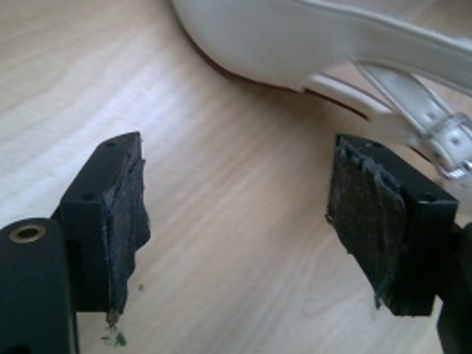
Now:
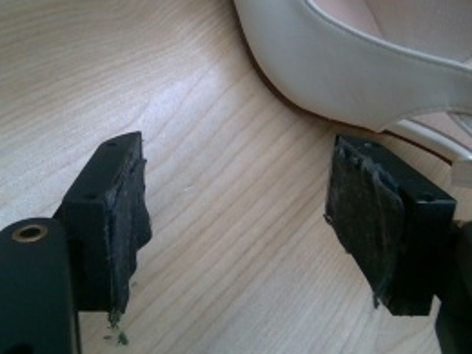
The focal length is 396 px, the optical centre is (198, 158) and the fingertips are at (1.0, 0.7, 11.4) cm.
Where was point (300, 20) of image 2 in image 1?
out of view
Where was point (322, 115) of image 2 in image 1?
[248, 78]
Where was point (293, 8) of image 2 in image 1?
out of view
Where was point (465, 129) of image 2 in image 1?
[368, 78]
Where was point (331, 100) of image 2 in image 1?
[252, 61]
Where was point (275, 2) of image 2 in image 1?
out of view
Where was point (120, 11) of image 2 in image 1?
out of view
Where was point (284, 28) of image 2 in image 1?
out of view
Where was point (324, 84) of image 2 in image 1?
[245, 45]
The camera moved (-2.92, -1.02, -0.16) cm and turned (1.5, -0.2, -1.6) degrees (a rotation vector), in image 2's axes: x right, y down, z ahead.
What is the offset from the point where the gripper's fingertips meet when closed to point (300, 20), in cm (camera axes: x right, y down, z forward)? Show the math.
In image 1: out of view, so can't triangulate
Estimated depth ~ 14.8 cm
Right of the camera = (x - centre x) * depth / focal length = (300 - 198) * 14.8 / 396 = 3.8 cm
Down from the camera = (y - centre y) * depth / focal length = (20 - 158) * 14.8 / 396 = -5.2 cm
From the fingertips = (right, down, depth) - fingertips = (3.8, -5.2, 14.8) - (1.0, 0.7, 11.4) = (2.8, -5.9, 3.4) cm
If I closed now, would that point be between the fingertips? no
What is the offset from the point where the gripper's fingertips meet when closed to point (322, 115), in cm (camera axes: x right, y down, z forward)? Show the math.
In image 1: (248, 78)
Lens distortion: small
Without the rotation = (248, 78) rotated by (-1.5, 0.2, 1.6) degrees = (251, 90)
Shift in x = 251 - 322 = -71 px
Pixels from centre = 251 - 198 = 53 px
Depth = (focal length * move right - pixels from centre * move ahead) / shift = (396 * (-2.92) - 53 * (-0.16)) / (-71) = (-1156.32 - (-8.48)) / (-71) = -1147.84 / (-71) = 16.2 cm
Right of the camera = (x - centre x) * depth / focal length = (322 - 198) * 16.2 / 396 = 5.1 cm
Down from the camera = (y - centre y) * depth / focal length = (115 - 158) * 16.2 / 396 = -1.8 cm
From the fingertips = (right, down, depth) - fingertips = (5.1, -1.8, 16.2) - (1.0, 0.7, 11.4) = (4.1, -2.5, 4.8) cm
If I closed now, would that point be between the fingertips? no
